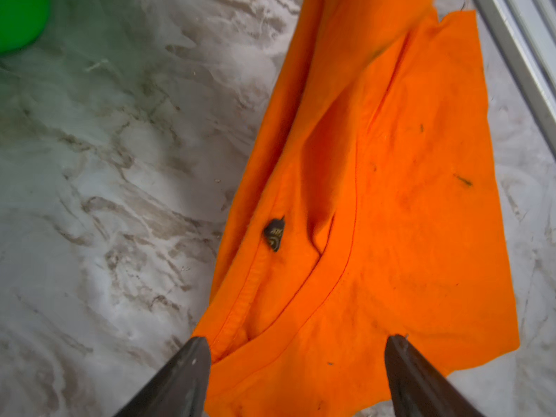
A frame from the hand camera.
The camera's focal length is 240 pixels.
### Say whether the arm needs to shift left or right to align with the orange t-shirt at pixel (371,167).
That's right.

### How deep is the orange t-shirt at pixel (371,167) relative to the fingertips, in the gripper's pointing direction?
Approx. 10.3 centimeters.

